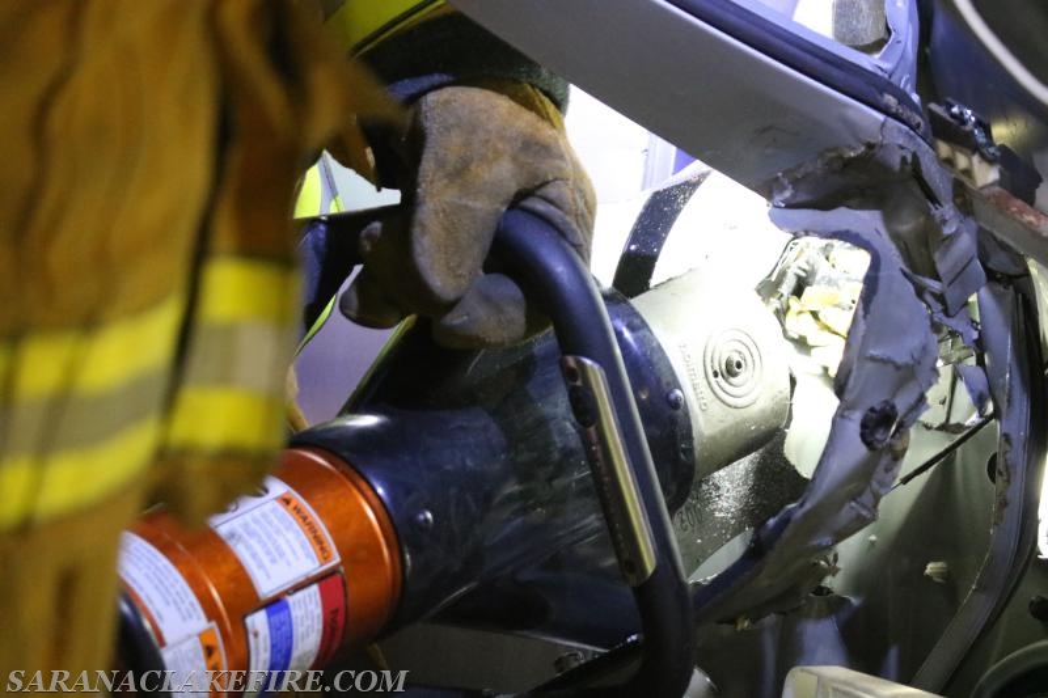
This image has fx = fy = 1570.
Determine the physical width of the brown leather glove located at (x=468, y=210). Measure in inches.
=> Looks like 4.6 in.
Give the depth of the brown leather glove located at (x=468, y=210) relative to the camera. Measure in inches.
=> Roughly 35.6 in.
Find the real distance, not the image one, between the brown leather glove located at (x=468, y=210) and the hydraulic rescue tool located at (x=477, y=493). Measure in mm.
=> Roughly 193 mm.
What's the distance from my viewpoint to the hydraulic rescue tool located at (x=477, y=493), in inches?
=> The hydraulic rescue tool located at (x=477, y=493) sits about 39.0 in away.
